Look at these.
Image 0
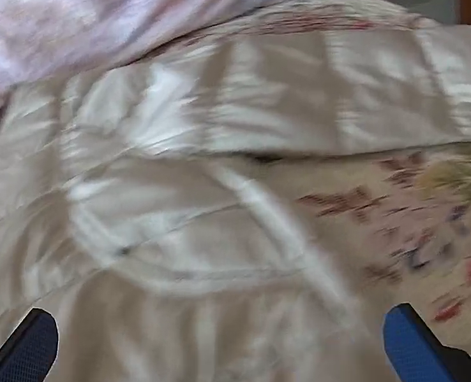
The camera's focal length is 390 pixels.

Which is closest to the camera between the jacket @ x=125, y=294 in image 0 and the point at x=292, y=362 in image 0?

The point at x=292, y=362 in image 0.

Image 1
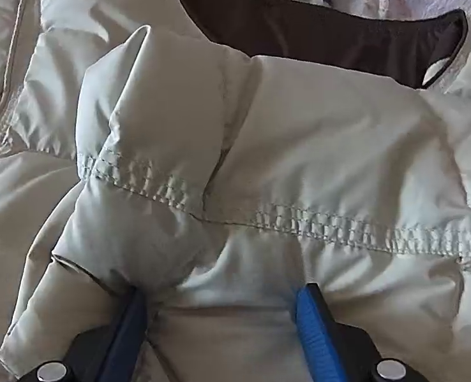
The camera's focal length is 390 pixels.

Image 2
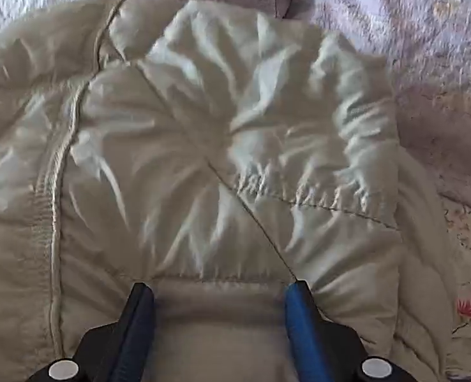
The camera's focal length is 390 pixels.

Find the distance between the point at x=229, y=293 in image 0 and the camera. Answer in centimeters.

22.1 centimetres.

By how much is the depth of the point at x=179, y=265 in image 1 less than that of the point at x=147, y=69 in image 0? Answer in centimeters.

35.4 centimetres.

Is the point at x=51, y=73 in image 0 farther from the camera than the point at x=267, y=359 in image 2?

Yes.

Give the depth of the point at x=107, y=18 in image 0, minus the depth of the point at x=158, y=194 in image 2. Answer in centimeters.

36.1 centimetres.

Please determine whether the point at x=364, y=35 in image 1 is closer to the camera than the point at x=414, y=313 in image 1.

No.

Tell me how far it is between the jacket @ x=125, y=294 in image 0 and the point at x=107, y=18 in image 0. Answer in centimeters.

41.0 centimetres.

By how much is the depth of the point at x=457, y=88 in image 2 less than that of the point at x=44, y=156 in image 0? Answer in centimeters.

15.1 centimetres.

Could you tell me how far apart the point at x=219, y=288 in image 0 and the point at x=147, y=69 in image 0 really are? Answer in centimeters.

32.8 centimetres.

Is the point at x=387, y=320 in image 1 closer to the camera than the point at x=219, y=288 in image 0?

Yes.

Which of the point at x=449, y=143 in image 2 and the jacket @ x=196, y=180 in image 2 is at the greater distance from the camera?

The point at x=449, y=143 in image 2.

